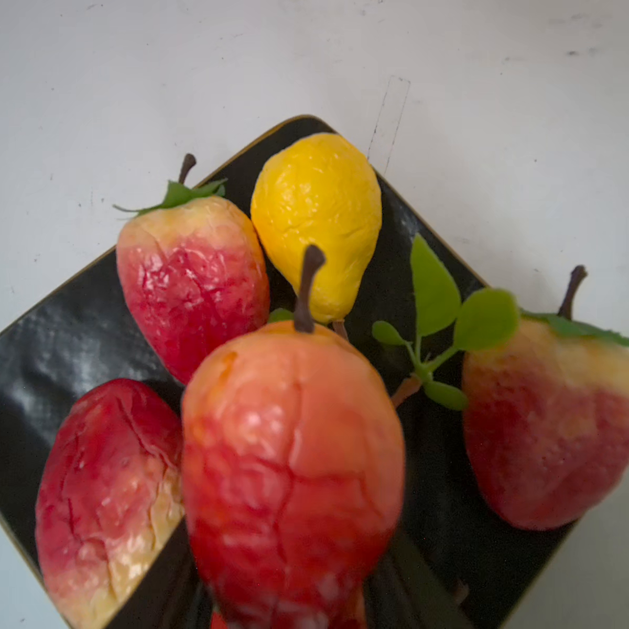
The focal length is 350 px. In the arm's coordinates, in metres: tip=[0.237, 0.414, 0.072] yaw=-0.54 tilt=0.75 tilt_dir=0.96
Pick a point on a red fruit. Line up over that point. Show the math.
Red fruit: pixel (291, 451)
Going straight down, the gripper lands at: (284, 507)
Error right in the image ≈ 0.000 m
Error up in the image ≈ 0.016 m
Image right, in the arm's axes = (cos(yaw), sin(yaw)) = (cos(-0.54), sin(-0.54)) = (0.858, -0.514)
Image up, in the arm's axes = (-sin(yaw), cos(yaw)) = (0.514, 0.858)
Move = error right × image right + error up × image up = 0.000 × (0.858, -0.514) + 0.016 × (0.514, 0.858) = (0.008, 0.014) m
New position = tip + move = (0.237, 0.414) + (0.008, 0.014) = (0.245, 0.428) m
Length of the move = √(0.008² + 0.014²) = 0.016 m
Lined up before moving (within 0.02 m)? 0.016 < 0.02, so yes
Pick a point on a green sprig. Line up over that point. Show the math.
Green sprig: pixel (438, 316)
Going straight down, the gripper lands at: (284, 507)
Error right in the image ≈ 0.052 m
Error up in the image ≈ 0.051 m
Image right, in the arm's axes = (cos(yaw), sin(yaw)) = (cos(-0.54), sin(-0.54)) = (0.858, -0.514)
Image up, in the arm's axes = (-sin(yaw), cos(yaw)) = (0.514, 0.858)
Move = error right × image right + error up × image up = 0.052 × (0.858, -0.514) + 0.051 × (0.514, 0.858) = (0.071, 0.017) m
New position = tip + move = (0.237, 0.414) + (0.071, 0.017) = (0.308, 0.431) m
Length of the move = √(0.071² + 0.017²) = 0.073 m
Lined up before moving (within 0.02 m)? 0.073 ≥ 0.02, so no
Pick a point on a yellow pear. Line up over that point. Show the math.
Yellow pear: pixel (318, 217)
Going straight down, the gripper lands at: (284, 507)
Error right in the image ≈ 0.013 m
Error up in the image ≈ 0.083 m
Image right, in the arm's axes = (cos(yaw), sin(yaw)) = (cos(-0.54), sin(-0.54)) = (0.858, -0.514)
Image up, in the arm's axes = (-sin(yaw), cos(yaw)) = (0.514, 0.858)
Move = error right × image right + error up × image up = 0.013 × (0.858, -0.514) + 0.083 × (0.514, 0.858) = (0.054, 0.065) m
New position = tip + move = (0.237, 0.414) + (0.054, 0.065) = (0.291, 0.479) m
Length of the move = √(0.054² + 0.065²) = 0.085 m
Lined up before moving (within 0.02 m)? 0.085 ≥ 0.02, so no
